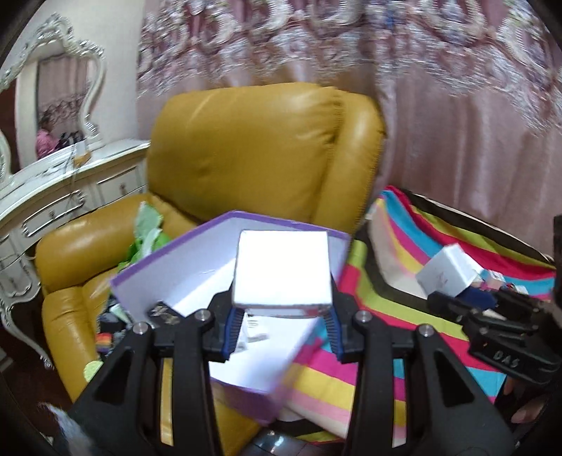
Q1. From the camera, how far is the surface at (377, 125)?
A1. 417 millimeters

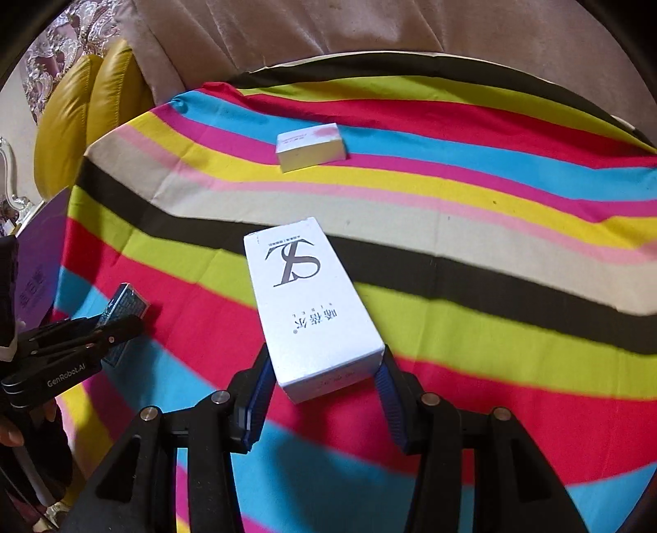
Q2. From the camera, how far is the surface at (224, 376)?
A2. 154 millimeters

